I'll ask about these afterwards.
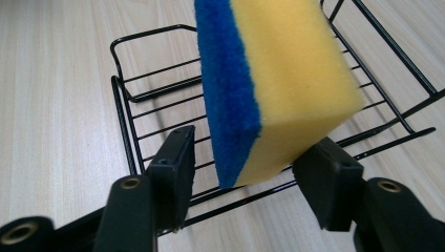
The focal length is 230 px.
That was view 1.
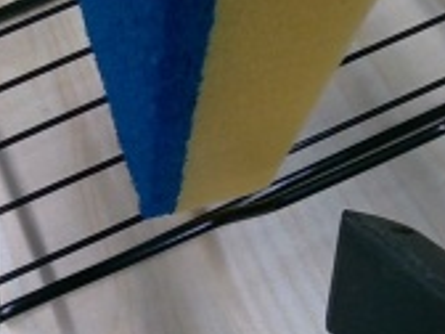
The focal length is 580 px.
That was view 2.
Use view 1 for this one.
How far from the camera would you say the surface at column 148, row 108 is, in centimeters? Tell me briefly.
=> It's 21.6 cm away.
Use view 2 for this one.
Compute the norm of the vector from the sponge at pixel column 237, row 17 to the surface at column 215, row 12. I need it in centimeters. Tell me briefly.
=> About 0.4 cm.
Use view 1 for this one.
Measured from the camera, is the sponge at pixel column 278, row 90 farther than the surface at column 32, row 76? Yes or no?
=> No
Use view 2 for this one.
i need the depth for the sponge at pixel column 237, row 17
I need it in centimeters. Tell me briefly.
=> The depth is 8.2 cm.
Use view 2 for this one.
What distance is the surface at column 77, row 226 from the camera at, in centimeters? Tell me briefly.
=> Maybe 18.1 cm.
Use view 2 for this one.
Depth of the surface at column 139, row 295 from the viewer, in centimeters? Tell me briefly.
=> Approximately 17.5 cm.
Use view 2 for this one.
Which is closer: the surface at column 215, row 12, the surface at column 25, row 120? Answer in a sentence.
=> The surface at column 215, row 12 is closer to the camera.
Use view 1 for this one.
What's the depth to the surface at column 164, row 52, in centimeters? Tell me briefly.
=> Close to 24.3 cm.
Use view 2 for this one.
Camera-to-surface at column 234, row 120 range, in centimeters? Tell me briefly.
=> The surface at column 234, row 120 sits about 10.8 cm away.
